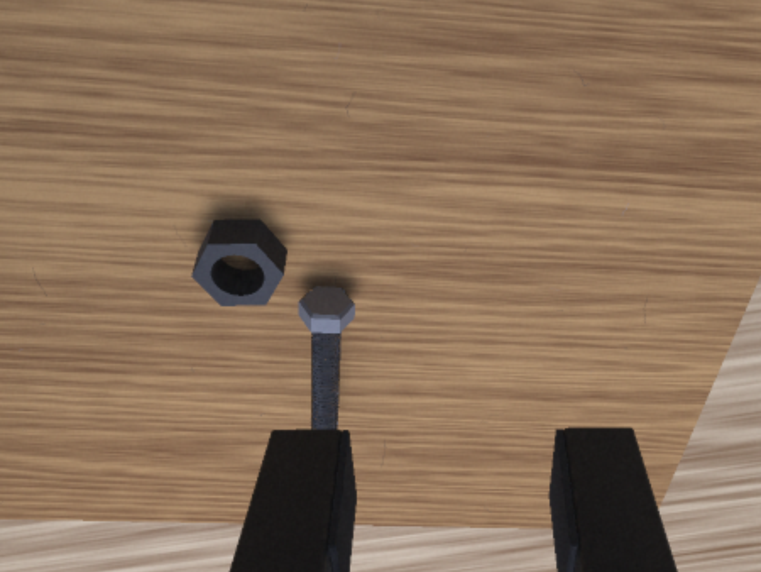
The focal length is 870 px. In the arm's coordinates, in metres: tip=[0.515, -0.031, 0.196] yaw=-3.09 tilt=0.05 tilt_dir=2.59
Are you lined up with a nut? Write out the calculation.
Nut: at (240, 280)
Spot straight below the gripper: (432, 125)
Offset right in the image ≈ -0.049 m
Offset up in the image ≈ -0.040 m
Image right, in the arm's axes = (cos(yaw), sin(yaw)) = (cos(-3.09), sin(-3.09)) = (-0.999, -0.052)
Image up, in the arm's axes = (-sin(yaw), cos(yaw)) = (0.052, -0.999)
Move = offset right · image right + offset up · image up = -0.049 · (-0.999, -0.052) + (-0.040) · (0.052, -0.999) = (0.047, 0.043) m
Target = tip + move = (0.515, -0.031) + (0.047, 0.043) = (0.562, 0.012) m
Length of the move = √(0.047² + 0.043²) = 0.064 m
Lined up (within 0.02 m)? 0.064 ≥ 0.02, so no
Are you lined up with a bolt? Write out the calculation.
Bolt: at (325, 357)
Spot straight below the gripper: (432, 125)
Offset right in the image ≈ -0.030 m
Offset up in the image ≈ -0.063 m
Image right, in the arm's axes = (cos(yaw), sin(yaw)) = (cos(-3.09), sin(-3.09)) = (-0.999, -0.052)
Image up, in the arm's axes = (-sin(yaw), cos(yaw)) = (0.052, -0.999)
Move = offset right · image right + offset up · image up = -0.030 · (-0.999, -0.052) + (-0.063) · (0.052, -0.999) = (0.027, 0.064) m
Target = tip + move = (0.515, -0.031) + (0.027, 0.064) = (0.542, 0.033) m
Length of the move = √(0.027² + 0.064²) = 0.069 m
Lined up (within 0.02 m)? 0.069 ≥ 0.02, so no
